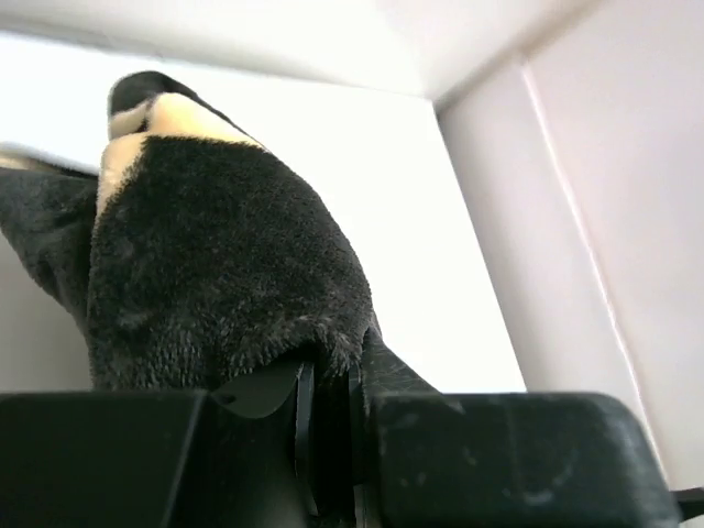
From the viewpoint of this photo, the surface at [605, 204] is 23.5 inches away.
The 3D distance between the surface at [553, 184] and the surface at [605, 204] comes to 3.1 inches.
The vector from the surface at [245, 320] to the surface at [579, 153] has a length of 25.1 inches.
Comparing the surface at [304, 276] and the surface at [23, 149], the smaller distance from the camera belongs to the surface at [304, 276].
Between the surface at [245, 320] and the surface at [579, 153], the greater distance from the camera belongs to the surface at [579, 153].
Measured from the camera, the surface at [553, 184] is 25.3 inches away.
